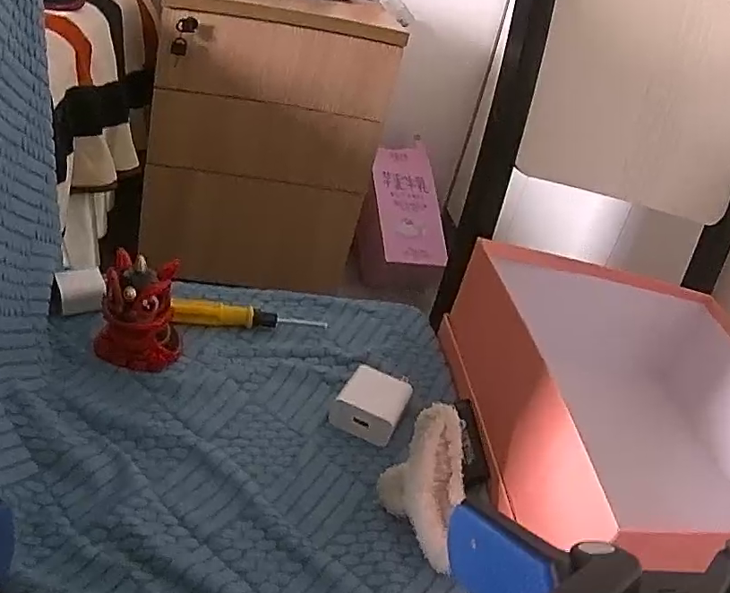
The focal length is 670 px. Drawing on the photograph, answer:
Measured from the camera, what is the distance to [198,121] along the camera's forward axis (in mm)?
1102

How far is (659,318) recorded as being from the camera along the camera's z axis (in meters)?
0.682

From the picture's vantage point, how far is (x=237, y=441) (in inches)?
19.09

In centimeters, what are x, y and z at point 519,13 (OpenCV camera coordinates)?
(14.6, -24.9, 55.4)

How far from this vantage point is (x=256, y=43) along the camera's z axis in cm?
104.2

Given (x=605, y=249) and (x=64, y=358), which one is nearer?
(x=64, y=358)

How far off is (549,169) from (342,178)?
64.4 cm

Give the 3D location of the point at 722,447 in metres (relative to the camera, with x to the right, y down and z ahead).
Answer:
(0.376, 0.144, 0.614)

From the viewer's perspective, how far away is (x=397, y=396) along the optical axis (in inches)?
20.94

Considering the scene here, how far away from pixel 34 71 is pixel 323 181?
0.774m

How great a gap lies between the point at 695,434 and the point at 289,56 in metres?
0.825

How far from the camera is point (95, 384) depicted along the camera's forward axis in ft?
1.606

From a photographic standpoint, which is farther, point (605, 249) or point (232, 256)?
point (232, 256)

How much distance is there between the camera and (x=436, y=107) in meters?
1.625

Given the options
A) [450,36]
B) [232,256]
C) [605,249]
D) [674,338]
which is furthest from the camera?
[450,36]

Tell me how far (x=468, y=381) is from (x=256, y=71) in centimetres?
71.1

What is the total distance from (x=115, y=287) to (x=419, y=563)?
0.300m

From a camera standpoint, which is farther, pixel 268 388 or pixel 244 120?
pixel 244 120

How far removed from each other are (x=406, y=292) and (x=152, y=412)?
1.071 meters

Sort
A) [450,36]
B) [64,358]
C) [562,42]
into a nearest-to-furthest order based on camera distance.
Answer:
[64,358], [562,42], [450,36]

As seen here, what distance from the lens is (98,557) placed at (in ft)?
1.198

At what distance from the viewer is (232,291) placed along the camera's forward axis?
64.4 centimetres

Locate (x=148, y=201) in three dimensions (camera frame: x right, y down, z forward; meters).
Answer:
(-0.388, -0.176, 1.175)
